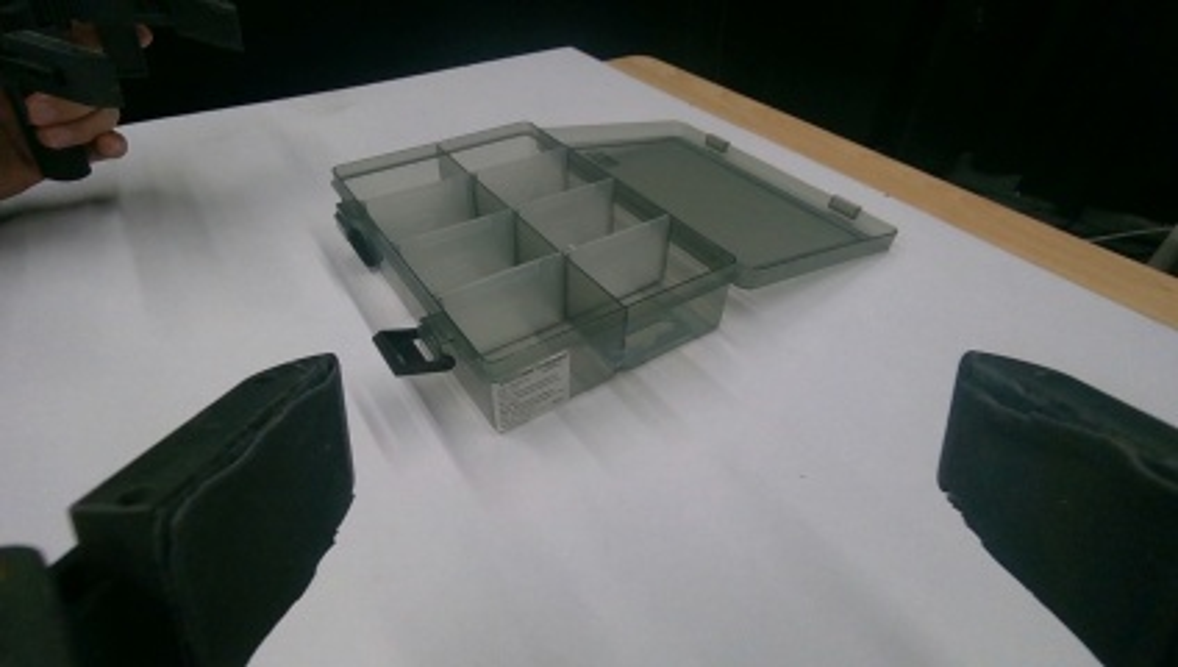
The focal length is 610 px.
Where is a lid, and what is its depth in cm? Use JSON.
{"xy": [790, 229], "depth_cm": 36.4}
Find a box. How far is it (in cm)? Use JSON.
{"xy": [587, 268], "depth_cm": 28.9}
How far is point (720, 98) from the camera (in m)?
0.565
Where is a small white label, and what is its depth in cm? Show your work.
Location: (534, 393)
Opposite edges: (494, 410), (569, 374)
Apparent span = √((569 − 494)² + (410 − 374)²) = 83 px
Physical span ≈ 3.4 cm
Depth = focal length × physical span ÷ apparent span = 610 × 3.4 ÷ 83 = 25.0 cm
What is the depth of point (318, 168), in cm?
42.7
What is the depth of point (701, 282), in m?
0.265
